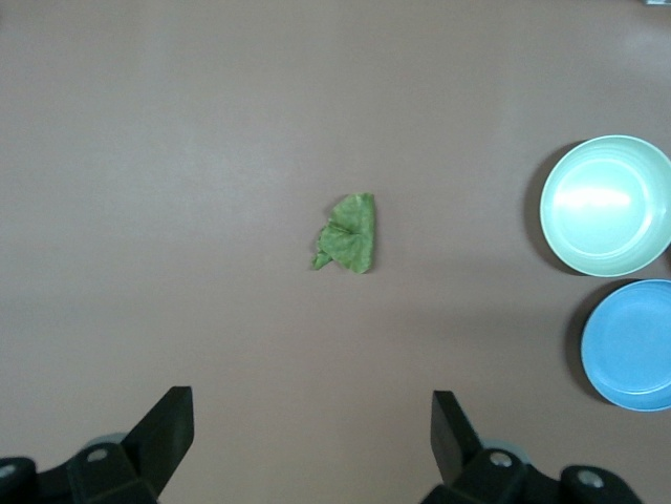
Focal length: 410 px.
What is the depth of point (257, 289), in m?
0.61
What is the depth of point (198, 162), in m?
0.60
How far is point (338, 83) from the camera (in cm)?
58.3
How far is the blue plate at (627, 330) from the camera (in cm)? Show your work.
Physical span ≈ 18.2 cm
Edge pixels: (626, 286), (626, 407)
Span in pixels = 407 − 286 = 121 px
Distance = focal length × physical span ÷ span in pixels = 410 × 18.2 ÷ 121 = 61.7 cm
